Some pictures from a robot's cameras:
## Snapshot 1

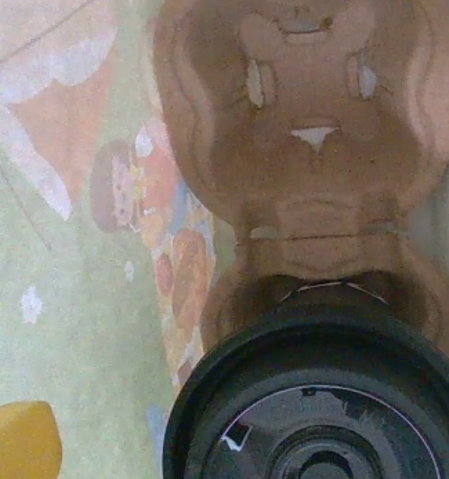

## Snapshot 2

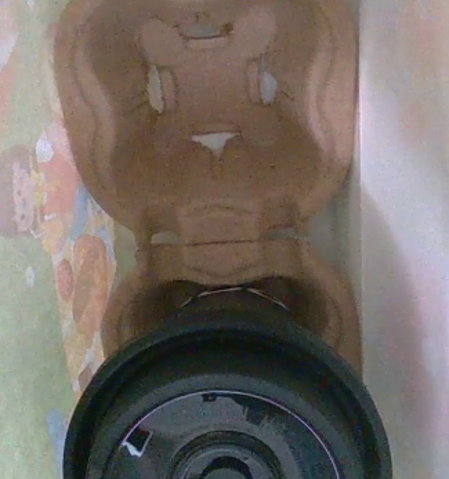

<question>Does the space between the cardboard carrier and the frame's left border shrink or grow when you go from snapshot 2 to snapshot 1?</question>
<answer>grow</answer>
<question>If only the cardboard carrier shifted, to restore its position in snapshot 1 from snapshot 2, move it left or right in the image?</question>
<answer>right</answer>
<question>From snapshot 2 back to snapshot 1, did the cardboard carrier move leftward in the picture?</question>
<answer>no</answer>
